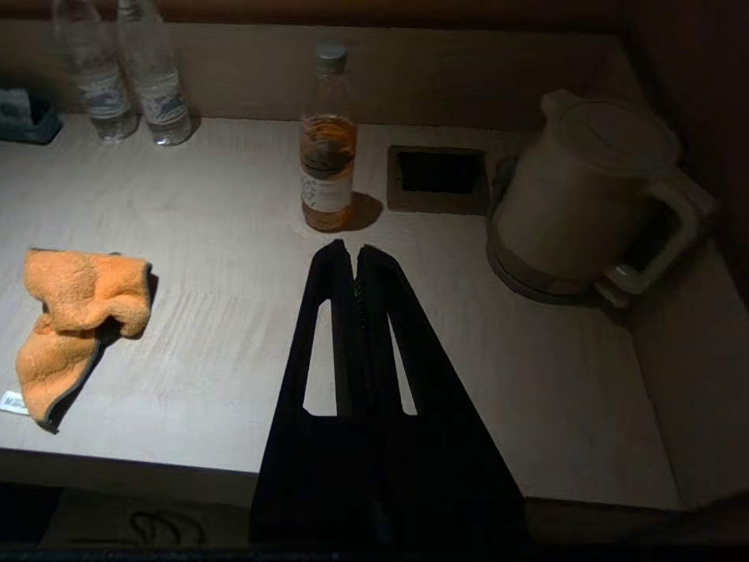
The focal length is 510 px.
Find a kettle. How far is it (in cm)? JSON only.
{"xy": [598, 176], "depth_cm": 44.4}
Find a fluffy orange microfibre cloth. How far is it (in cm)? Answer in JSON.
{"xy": [88, 287], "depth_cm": 55.6}
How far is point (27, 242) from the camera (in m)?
0.650
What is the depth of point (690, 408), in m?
0.454
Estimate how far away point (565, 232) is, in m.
0.499
